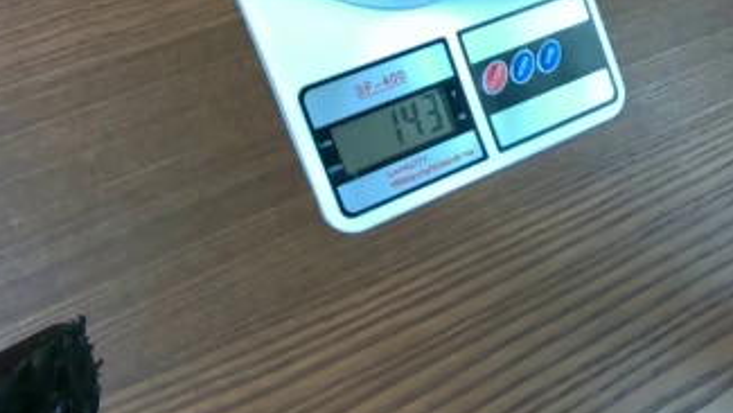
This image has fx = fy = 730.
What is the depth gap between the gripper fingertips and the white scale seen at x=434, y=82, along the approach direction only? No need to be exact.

0.21m.

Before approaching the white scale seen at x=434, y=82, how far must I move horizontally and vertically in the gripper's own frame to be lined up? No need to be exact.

Left 0.01m, down 0.05m.

